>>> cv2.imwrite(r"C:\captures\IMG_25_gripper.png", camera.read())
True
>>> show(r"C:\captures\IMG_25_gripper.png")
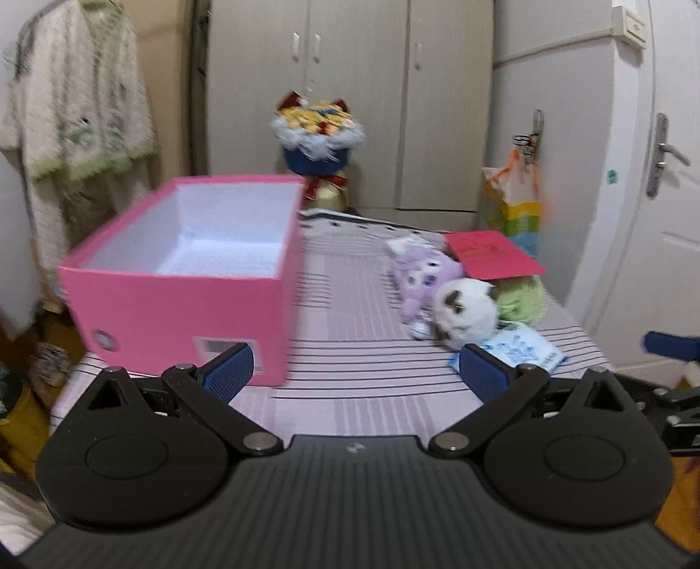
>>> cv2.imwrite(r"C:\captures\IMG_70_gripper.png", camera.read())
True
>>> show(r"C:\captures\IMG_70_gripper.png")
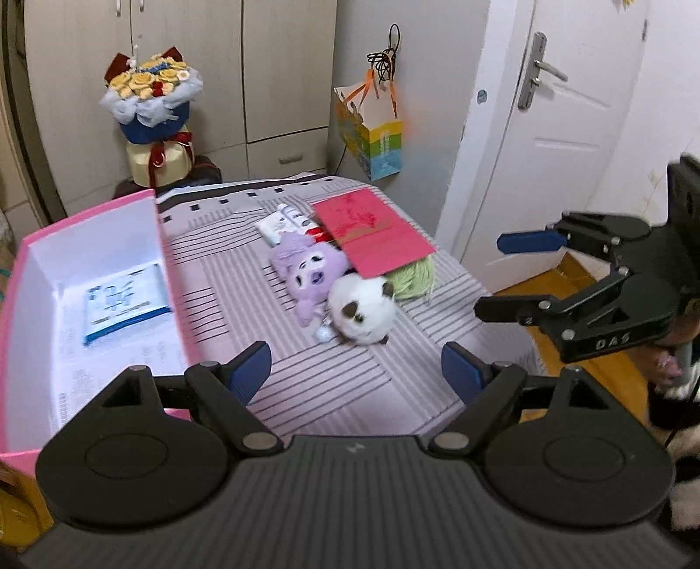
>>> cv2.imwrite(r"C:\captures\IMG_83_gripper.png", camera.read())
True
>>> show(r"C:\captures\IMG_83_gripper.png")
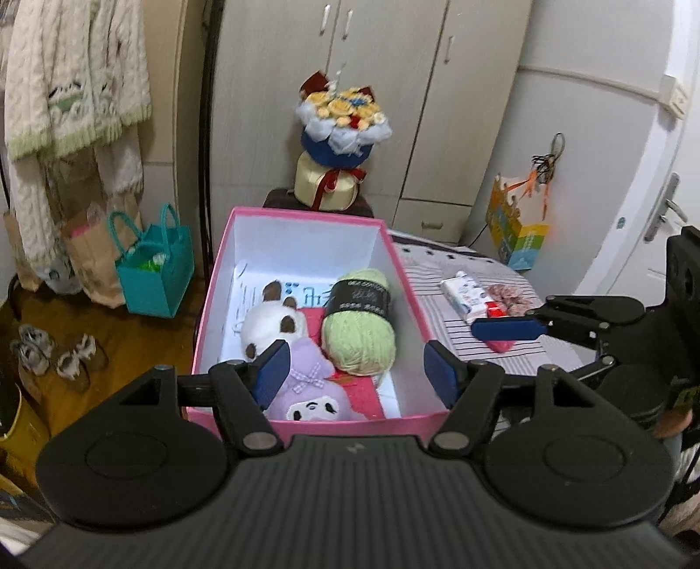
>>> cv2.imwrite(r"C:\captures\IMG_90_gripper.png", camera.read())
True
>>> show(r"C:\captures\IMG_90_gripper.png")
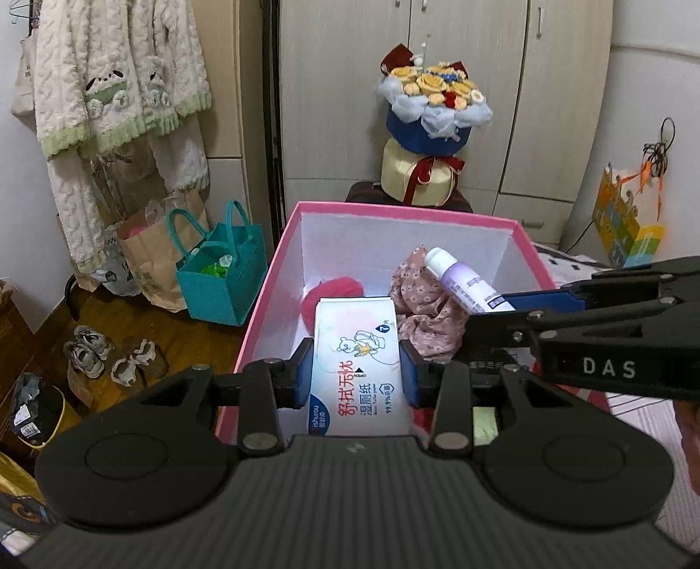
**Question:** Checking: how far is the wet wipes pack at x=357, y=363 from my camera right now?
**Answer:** 140 millimetres

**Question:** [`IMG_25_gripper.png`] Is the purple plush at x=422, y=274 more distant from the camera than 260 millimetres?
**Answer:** yes

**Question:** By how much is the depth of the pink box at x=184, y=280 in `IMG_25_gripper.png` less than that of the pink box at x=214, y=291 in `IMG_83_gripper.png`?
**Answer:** 95 millimetres

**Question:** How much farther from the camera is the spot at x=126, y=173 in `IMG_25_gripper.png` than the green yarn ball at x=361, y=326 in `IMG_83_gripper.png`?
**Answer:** 691 millimetres

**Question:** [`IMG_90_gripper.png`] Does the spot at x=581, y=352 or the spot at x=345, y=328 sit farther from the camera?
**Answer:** the spot at x=345, y=328

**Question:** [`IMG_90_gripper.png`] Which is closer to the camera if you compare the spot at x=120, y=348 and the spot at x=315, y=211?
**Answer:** the spot at x=315, y=211

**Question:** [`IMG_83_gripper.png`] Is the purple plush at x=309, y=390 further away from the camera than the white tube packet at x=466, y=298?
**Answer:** no

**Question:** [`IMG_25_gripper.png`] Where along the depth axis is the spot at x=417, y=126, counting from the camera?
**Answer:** 1111 millimetres

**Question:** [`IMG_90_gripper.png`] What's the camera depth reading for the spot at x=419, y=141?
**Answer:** 678 millimetres

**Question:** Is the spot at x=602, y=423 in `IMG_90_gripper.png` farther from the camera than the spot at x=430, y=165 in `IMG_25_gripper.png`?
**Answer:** no

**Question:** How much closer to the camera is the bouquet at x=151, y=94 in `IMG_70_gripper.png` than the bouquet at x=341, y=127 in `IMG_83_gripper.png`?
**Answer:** 200 millimetres

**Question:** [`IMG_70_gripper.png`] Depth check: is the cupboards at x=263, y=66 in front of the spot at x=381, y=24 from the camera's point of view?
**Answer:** no

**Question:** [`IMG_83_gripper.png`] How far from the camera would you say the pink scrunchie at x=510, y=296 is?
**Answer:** 510 millimetres

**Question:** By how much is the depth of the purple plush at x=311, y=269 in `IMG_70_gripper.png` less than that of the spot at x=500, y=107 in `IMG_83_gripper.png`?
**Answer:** 696 millimetres

